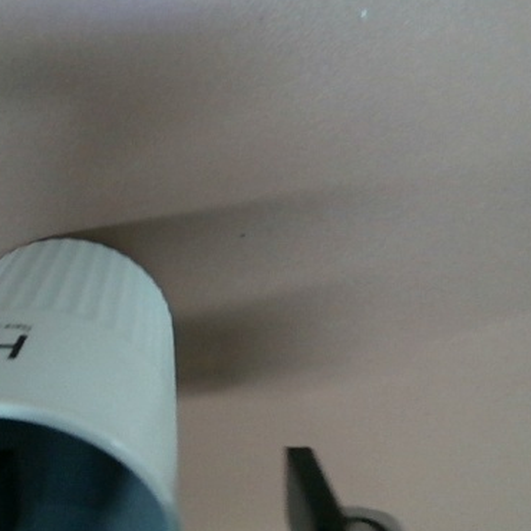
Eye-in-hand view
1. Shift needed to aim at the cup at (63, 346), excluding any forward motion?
Left by 2.0 centimetres; up by 4.2 centimetres
